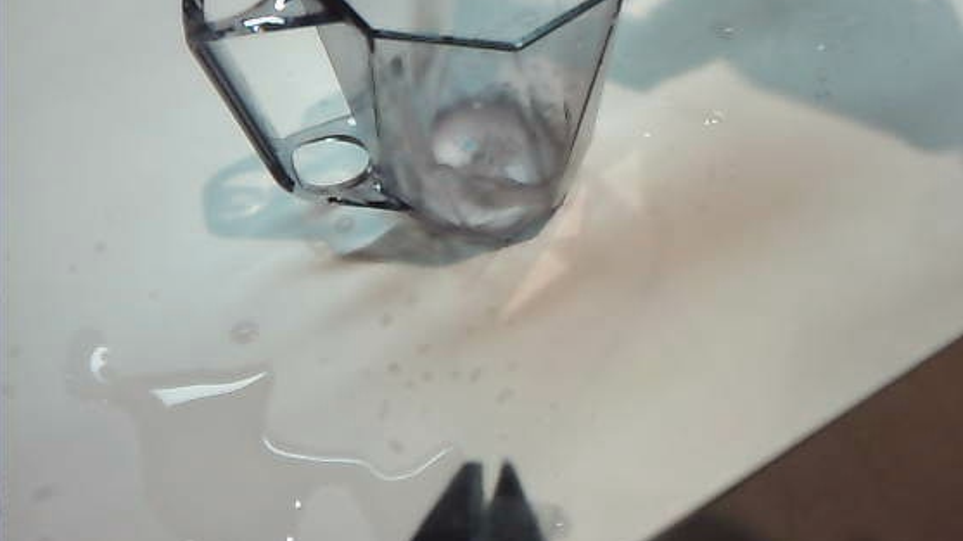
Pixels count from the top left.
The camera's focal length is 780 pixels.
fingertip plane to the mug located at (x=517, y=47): 9.7 centimetres
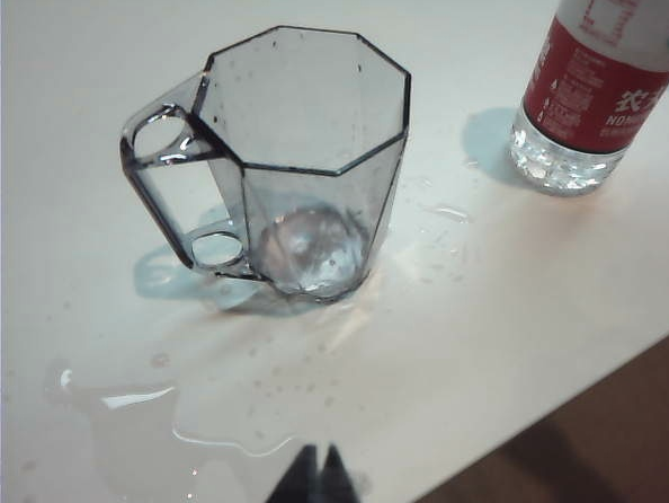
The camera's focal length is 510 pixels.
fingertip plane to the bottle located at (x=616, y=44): 17.9 centimetres
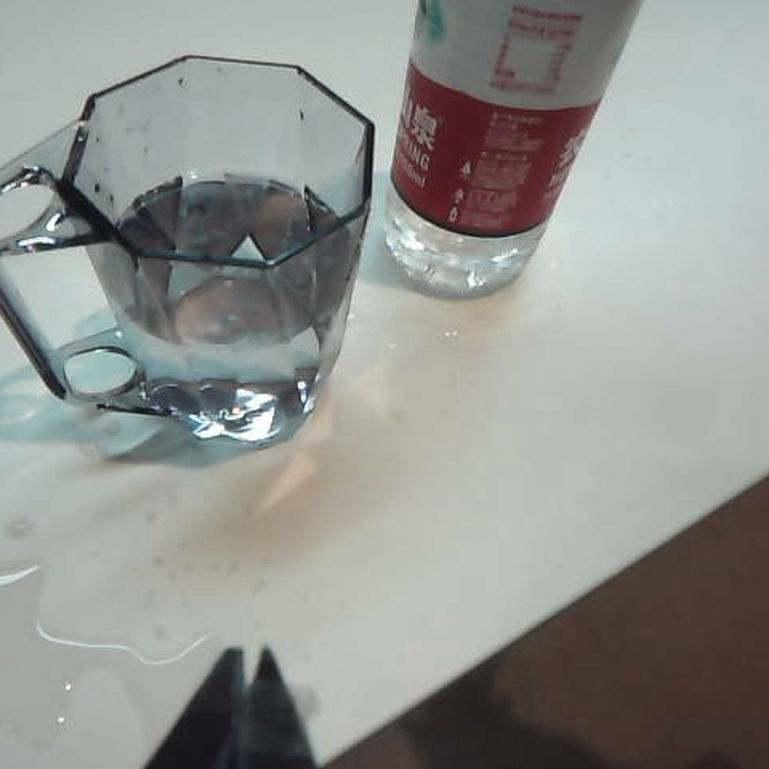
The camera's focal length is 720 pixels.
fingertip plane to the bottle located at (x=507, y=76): 17.1 centimetres
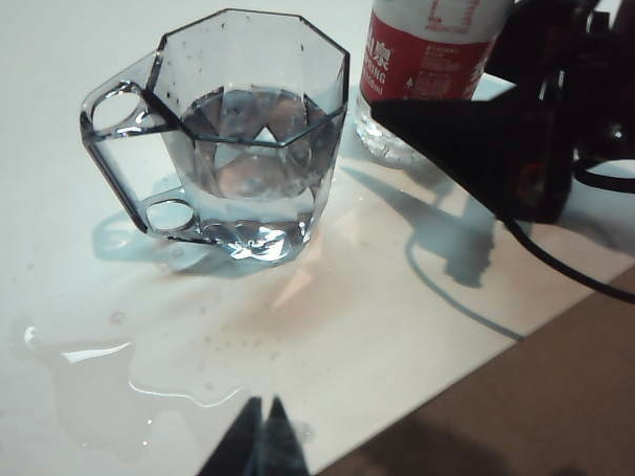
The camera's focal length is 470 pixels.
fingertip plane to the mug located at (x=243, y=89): 16.8 centimetres
